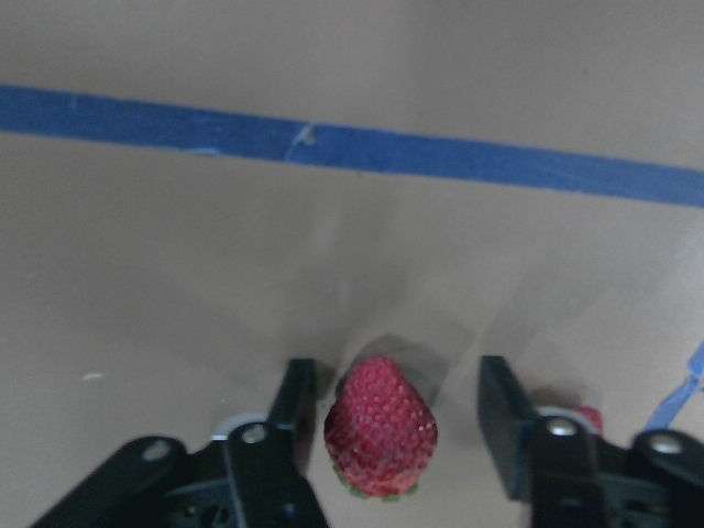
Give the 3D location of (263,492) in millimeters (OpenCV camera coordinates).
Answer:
(-16, 37, 83)

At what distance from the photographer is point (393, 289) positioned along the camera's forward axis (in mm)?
136

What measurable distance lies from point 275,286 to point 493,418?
2.66 inches

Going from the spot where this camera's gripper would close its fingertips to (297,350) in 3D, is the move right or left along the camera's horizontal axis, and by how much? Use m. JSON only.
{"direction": "left", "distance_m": 0.029}

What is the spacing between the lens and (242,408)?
6.04 inches

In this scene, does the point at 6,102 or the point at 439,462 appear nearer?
the point at 6,102

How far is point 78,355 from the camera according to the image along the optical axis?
135mm

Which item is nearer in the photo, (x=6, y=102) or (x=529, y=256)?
(x=6, y=102)

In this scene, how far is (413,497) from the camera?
18.9 centimetres

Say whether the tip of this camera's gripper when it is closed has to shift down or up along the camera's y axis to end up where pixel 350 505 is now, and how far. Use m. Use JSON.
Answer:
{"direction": "down", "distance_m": 0.050}

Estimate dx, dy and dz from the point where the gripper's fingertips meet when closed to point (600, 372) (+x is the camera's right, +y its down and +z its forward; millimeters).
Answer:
(65, -3, 5)

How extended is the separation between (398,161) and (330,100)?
0.81 inches

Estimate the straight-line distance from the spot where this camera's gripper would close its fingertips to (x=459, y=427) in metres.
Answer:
0.03

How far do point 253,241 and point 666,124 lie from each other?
0.332 ft

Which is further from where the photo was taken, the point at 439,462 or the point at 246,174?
the point at 439,462

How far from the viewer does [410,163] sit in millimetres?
118

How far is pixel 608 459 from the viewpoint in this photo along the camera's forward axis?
109 mm

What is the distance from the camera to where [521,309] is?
0.15 m

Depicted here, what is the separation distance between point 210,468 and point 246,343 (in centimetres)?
4.0

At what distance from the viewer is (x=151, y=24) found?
0.315 ft

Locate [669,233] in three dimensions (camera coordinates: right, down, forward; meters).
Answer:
(0.083, -0.008, 0.138)

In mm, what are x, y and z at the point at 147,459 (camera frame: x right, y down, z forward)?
(-41, 38, 100)

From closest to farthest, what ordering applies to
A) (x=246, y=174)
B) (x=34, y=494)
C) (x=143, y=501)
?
1. (x=143, y=501)
2. (x=246, y=174)
3. (x=34, y=494)

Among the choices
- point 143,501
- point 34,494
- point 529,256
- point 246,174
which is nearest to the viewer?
point 143,501

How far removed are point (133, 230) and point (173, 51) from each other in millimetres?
42

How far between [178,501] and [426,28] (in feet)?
0.34

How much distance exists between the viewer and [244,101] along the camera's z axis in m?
0.11
